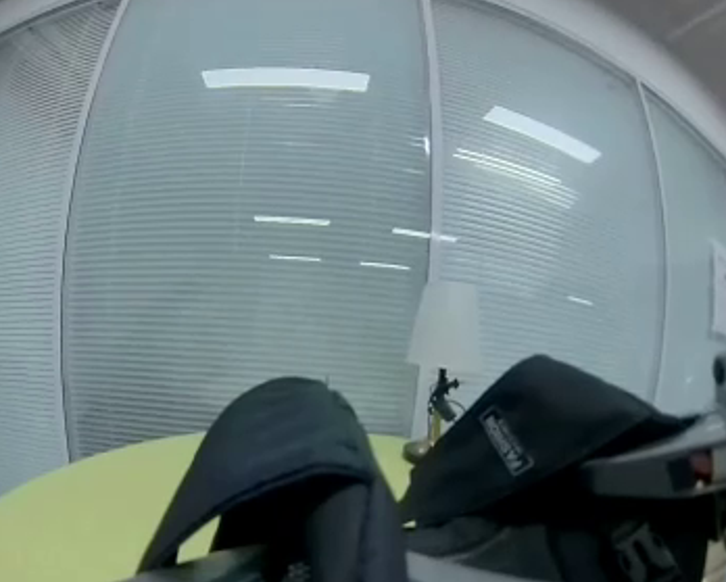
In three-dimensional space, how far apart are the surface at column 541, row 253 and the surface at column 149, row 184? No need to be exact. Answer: 1198mm.
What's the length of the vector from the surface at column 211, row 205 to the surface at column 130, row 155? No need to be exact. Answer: 326mm.
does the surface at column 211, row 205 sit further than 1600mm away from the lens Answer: No.
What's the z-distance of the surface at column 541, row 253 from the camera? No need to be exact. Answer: 1017mm.
